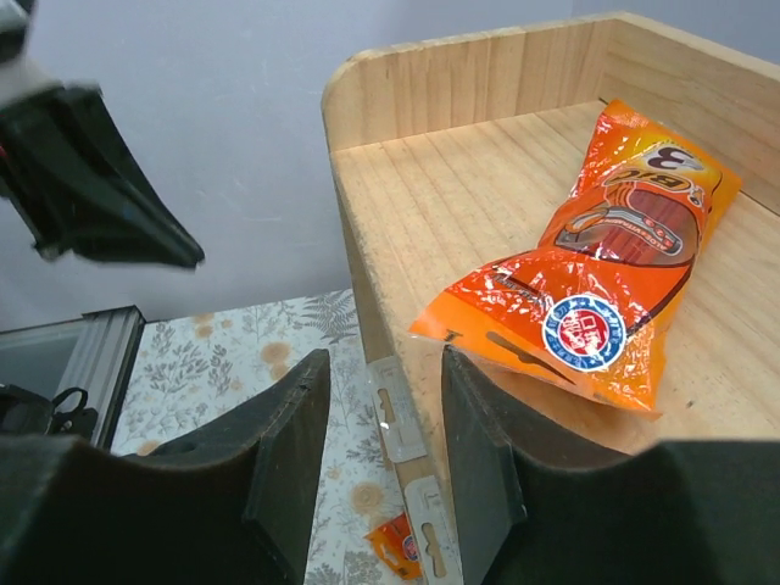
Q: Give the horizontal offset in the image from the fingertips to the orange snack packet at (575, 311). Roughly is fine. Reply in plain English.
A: About 6 cm to the right.
